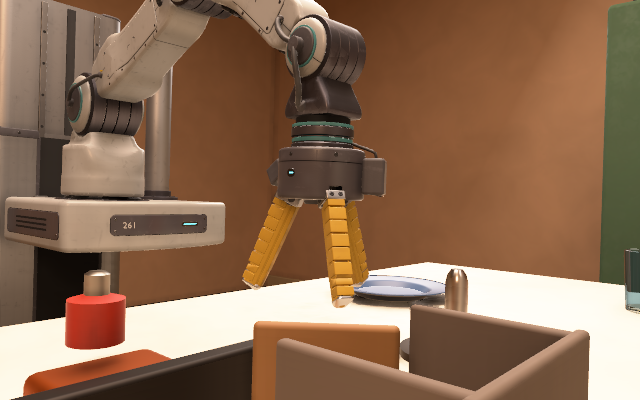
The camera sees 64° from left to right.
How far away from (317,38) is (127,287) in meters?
3.96

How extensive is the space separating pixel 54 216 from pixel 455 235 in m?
3.40

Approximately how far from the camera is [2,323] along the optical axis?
0.94 metres

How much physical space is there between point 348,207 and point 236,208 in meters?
4.38

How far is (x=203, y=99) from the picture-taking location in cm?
454.2

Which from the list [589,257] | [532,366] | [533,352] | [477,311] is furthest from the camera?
[589,257]

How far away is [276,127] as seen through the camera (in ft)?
16.91

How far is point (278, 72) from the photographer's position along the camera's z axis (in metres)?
5.15

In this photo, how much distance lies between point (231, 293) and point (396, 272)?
17.37 inches

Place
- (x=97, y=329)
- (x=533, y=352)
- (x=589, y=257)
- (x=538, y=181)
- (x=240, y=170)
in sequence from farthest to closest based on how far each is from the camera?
(x=240, y=170)
(x=538, y=181)
(x=589, y=257)
(x=97, y=329)
(x=533, y=352)

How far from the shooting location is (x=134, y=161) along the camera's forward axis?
2.880 ft

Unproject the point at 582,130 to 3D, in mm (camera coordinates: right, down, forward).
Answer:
(1679, -445, 3295)

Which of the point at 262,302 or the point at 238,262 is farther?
the point at 238,262

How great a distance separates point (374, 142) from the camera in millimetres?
4363

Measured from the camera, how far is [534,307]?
81.7 centimetres

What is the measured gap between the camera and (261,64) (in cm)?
504.3

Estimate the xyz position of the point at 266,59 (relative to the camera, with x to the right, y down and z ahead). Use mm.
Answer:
(-529, -1389, 5091)

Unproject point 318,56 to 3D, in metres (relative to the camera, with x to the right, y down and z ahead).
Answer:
(-0.001, -0.135, 0.486)

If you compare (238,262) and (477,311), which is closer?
(477,311)

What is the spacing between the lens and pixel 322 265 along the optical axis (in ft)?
15.50

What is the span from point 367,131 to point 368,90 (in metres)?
0.35

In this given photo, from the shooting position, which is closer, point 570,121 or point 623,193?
point 623,193

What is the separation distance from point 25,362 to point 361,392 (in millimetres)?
420
